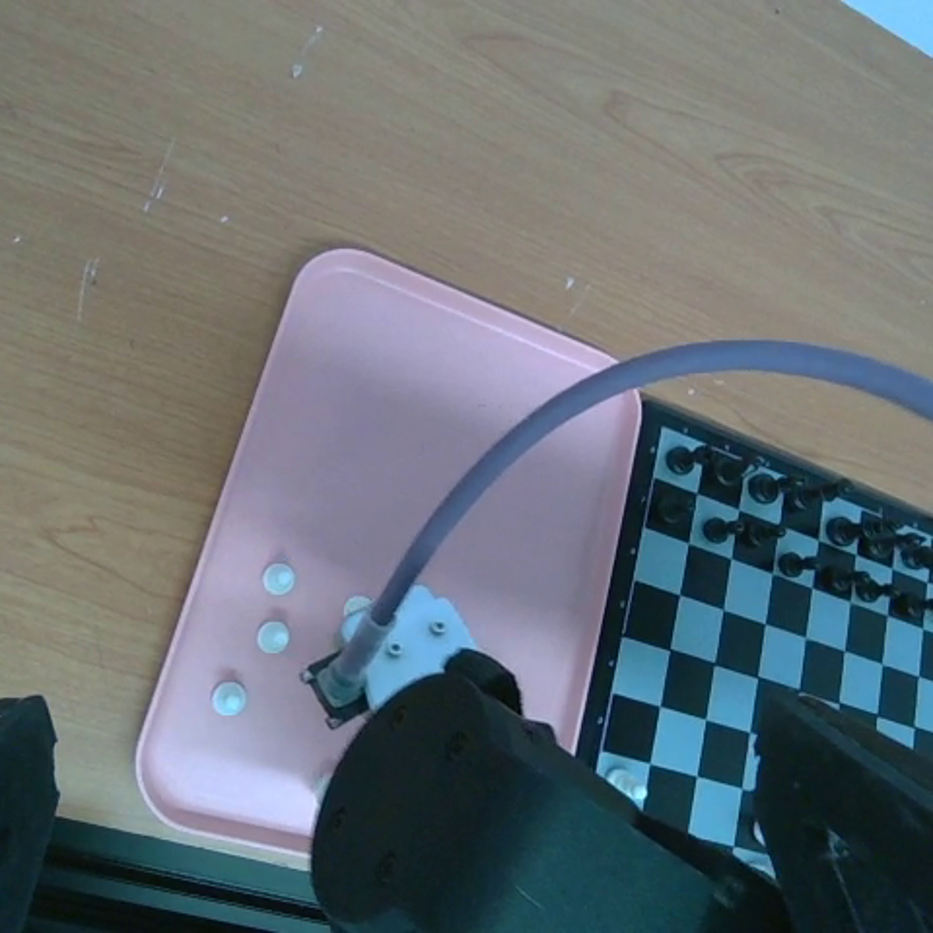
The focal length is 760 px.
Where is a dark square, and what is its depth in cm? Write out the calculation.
Position in the image: (630, 718)
Endpoints: (625, 757), (636, 700)
Span in pixels = √((636 − 625)² + (757 − 700)²) = 58 px
Physical span ≈ 3.1 cm
Depth = focal length × physical span / span in pixels = 760 × 3.1 / 58 = 40.6 cm
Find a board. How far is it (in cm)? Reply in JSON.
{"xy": [712, 632], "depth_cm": 44.4}
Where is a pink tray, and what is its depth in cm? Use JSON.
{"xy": [397, 374], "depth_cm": 42.3}
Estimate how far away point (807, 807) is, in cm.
8.4
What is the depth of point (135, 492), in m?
0.373
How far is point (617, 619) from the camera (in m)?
0.427
